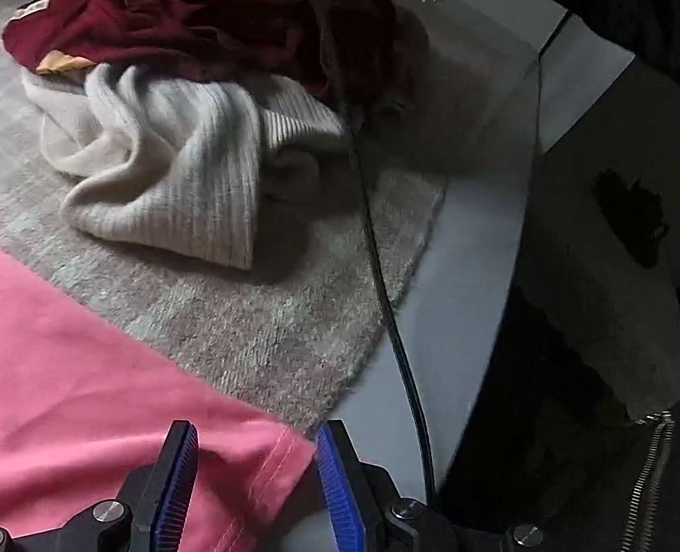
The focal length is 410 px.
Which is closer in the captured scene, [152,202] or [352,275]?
[152,202]

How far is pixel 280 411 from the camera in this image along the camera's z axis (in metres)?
0.137

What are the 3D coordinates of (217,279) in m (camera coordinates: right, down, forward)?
(-0.047, 0.001, 0.155)

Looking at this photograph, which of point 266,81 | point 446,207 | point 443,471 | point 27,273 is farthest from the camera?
point 446,207

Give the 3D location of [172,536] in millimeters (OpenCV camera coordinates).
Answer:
(-33, 55, 68)

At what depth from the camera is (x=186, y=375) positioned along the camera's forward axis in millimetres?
129

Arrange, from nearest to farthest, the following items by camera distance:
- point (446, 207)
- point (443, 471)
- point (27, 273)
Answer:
point (27, 273) < point (443, 471) < point (446, 207)

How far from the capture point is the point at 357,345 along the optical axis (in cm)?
16.5

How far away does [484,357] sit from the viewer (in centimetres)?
19.2

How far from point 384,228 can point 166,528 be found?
0.564 ft

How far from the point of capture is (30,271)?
4.80 inches

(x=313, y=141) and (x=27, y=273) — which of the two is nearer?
(x=27, y=273)

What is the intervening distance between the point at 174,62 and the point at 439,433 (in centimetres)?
20.5

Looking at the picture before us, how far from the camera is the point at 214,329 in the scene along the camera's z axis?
14.3 centimetres

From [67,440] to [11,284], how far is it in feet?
0.212

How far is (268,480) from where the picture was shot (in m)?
0.120

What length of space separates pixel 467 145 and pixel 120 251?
26.8cm

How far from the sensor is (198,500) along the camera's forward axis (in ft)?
0.355

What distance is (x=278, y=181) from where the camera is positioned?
0.609ft

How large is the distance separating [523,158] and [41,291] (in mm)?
384

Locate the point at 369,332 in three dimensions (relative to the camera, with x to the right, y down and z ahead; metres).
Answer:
(0.013, 0.023, 0.171)

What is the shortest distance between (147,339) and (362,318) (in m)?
0.088

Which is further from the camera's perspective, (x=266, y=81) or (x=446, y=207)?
(x=446, y=207)
